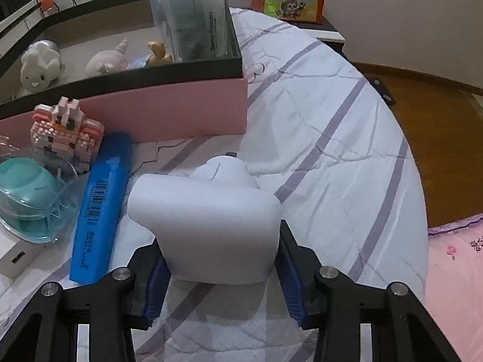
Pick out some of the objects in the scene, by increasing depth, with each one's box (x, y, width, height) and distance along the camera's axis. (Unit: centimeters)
1. pink block figurine: [31, 97, 74, 77]; 12.8 cm
2. white plush toy: [85, 38, 44, 39]; 17.4 cm
3. white plush toy: [20, 40, 41, 53]; 19.9 cm

